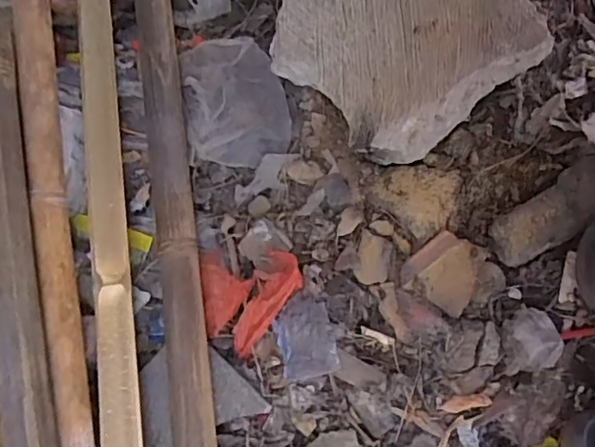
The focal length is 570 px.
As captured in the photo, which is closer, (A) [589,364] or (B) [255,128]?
(A) [589,364]

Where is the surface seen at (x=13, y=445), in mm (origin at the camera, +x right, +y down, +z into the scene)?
(-238, 190, 556)

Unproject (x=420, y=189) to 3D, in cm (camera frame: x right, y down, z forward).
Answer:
(14.0, -3.9, 62.2)

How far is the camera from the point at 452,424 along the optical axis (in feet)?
1.908

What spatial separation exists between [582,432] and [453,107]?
354mm

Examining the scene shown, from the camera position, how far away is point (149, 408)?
656mm

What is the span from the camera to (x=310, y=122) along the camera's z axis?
68.1 cm

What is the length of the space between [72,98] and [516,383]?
1.962 feet

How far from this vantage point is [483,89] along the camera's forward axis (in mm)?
607

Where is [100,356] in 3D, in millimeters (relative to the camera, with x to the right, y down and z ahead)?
(-195, 135, 640)

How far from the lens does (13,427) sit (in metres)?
0.560

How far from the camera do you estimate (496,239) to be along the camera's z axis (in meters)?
0.590

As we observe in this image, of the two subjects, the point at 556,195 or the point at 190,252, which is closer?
the point at 556,195

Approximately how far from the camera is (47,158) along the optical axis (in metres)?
0.656

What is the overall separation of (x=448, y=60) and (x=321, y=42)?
0.141 m

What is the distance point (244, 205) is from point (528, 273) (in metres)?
0.337

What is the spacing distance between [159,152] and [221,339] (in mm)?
220

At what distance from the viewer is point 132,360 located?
65.1 centimetres

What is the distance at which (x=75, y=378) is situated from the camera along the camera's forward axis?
62.4 centimetres

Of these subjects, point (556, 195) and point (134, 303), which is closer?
point (556, 195)

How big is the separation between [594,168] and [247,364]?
0.435 metres
